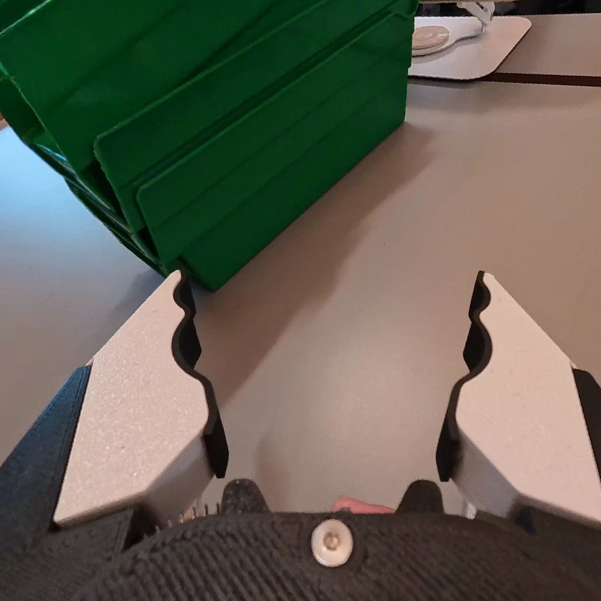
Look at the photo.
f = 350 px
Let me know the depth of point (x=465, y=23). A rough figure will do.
0.44 metres

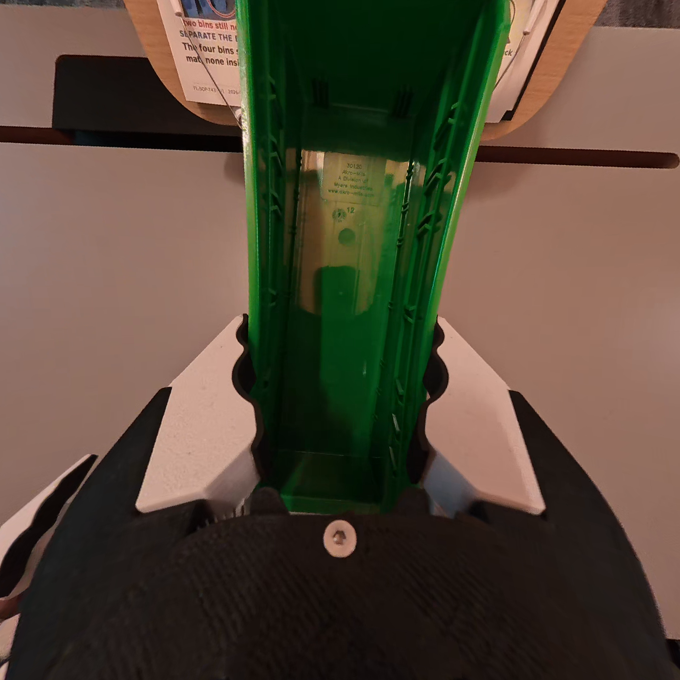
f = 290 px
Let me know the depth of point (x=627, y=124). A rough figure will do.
0.36 metres

